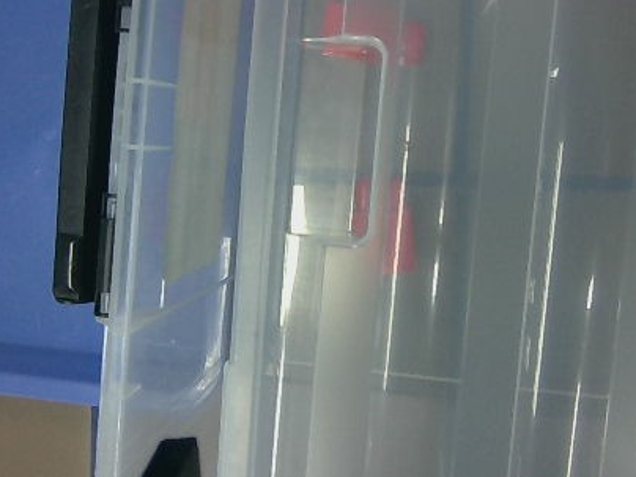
Depth estimate for the surface at (13, 153), please.
Answer: Estimated at 46.9 centimeters.
Is the surface at (184, 476) set back farther from the camera than the surface at (122, 40)?
Answer: no
Tell which is farther away: the surface at (114, 443) or the surface at (79, 441).
Answer: The surface at (79, 441).
Please compute the straight-line distance between the surface at (184, 476) and the surface at (79, 441).
Answer: Around 38.6 centimeters.
Give me the range from the camera to the surface at (57, 331).
Answer: It's roughly 48.1 centimeters from the lens.
Looking at this photo, what's the depth of the surface at (41, 474)?
Answer: Approximately 49.9 centimeters.
Estimate, in the real 3D scene, the distance from the surface at (114, 443) to the surface at (122, 40).
Answer: I get 15.7 centimeters.
